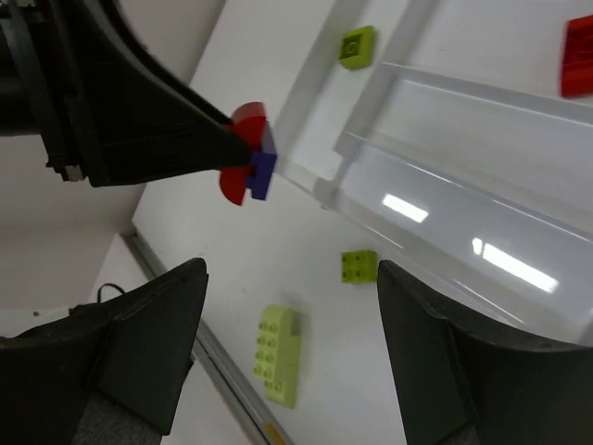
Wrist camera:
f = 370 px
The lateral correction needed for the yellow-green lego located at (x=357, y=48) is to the right.
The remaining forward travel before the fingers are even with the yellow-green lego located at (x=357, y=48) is 33.9 cm.
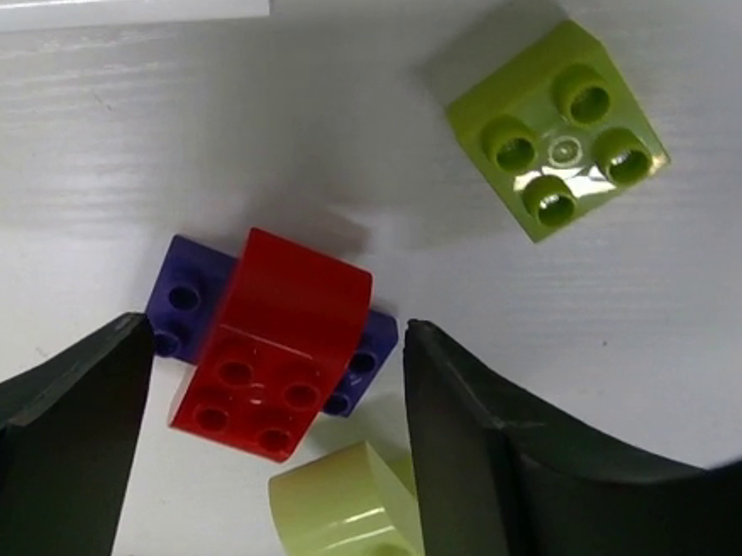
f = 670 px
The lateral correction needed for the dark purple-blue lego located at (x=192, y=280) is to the left.
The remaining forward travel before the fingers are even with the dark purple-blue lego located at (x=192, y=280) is 1.6 cm.
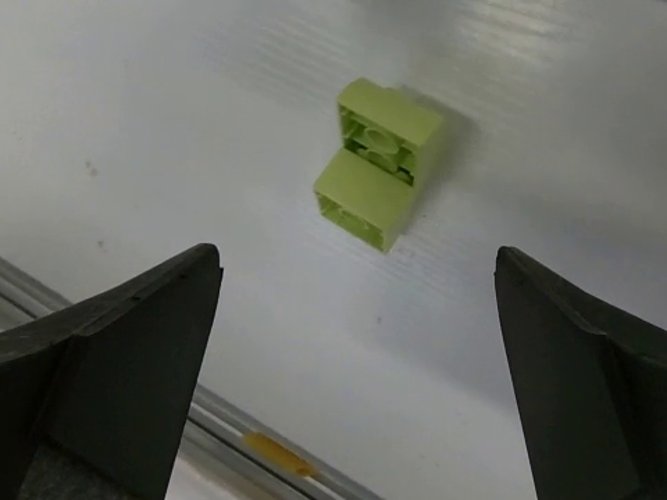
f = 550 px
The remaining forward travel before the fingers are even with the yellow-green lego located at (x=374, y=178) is 4.6 cm.
